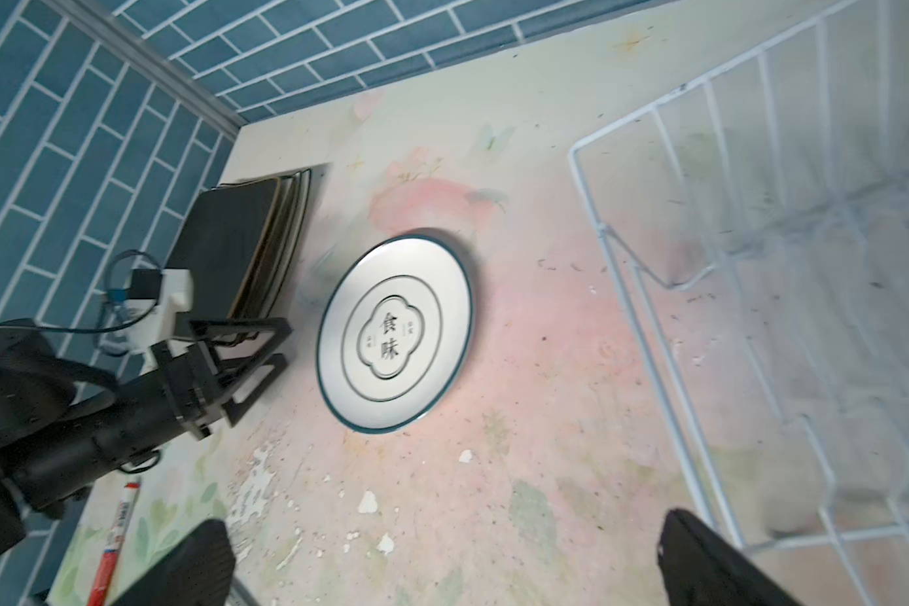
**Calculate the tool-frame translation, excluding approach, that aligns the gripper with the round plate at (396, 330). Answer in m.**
Left: 0.04 m, then down: 0.15 m.

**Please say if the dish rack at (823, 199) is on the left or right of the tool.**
Right.

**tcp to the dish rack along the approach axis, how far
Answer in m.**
Approximately 0.22 m.

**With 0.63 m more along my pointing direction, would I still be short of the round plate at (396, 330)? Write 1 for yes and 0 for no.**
0

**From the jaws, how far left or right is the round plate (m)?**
Left: 0.04 m.

